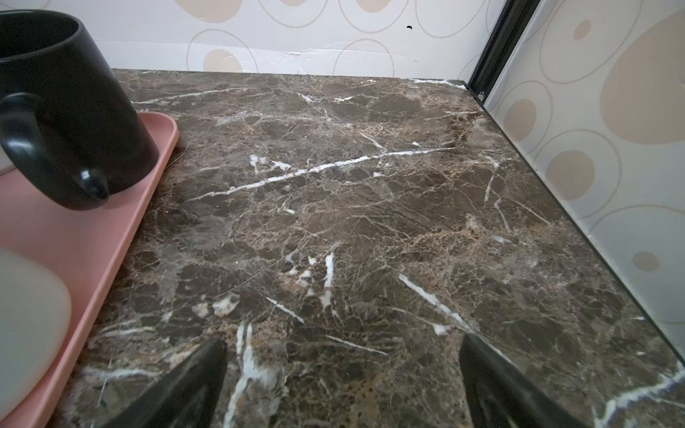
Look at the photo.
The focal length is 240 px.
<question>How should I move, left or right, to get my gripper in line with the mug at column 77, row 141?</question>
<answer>left</answer>
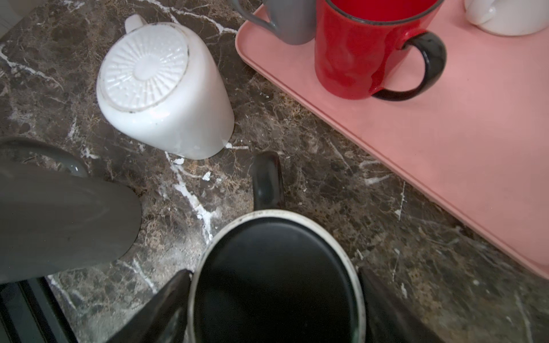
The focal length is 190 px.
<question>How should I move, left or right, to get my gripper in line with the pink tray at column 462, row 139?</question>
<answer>right</answer>
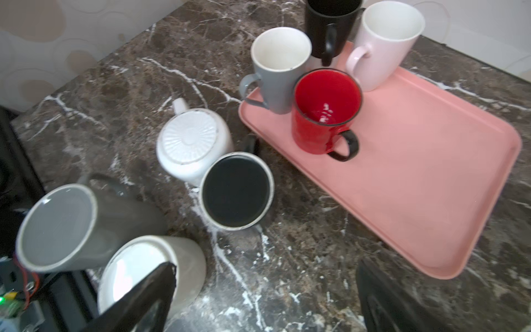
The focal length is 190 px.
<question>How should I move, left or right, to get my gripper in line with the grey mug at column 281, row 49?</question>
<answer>right</answer>
